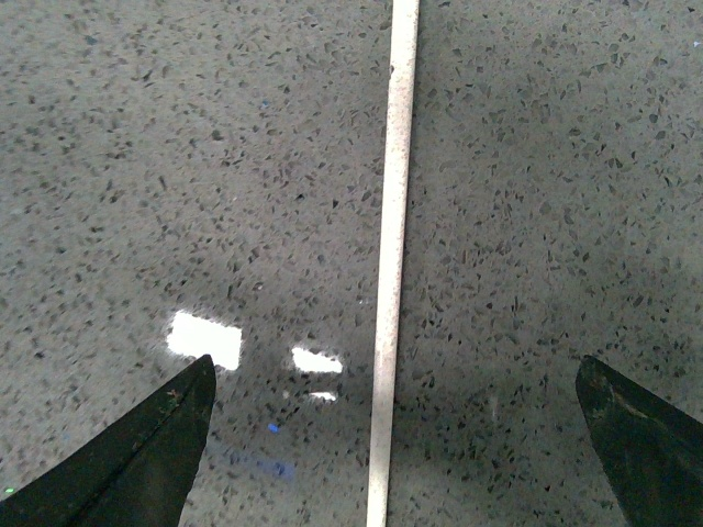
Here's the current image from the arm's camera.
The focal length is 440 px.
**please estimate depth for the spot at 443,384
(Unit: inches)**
Approximately 5.0 inches.

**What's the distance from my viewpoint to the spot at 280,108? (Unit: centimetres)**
Approximately 12.9 centimetres.

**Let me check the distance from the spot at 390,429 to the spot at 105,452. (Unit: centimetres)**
roughly 7.8 centimetres

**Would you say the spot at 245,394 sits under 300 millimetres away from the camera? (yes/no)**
yes

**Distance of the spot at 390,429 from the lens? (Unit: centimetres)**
Roughly 12.6 centimetres.

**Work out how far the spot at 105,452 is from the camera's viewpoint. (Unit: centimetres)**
Looks like 6.8 centimetres.

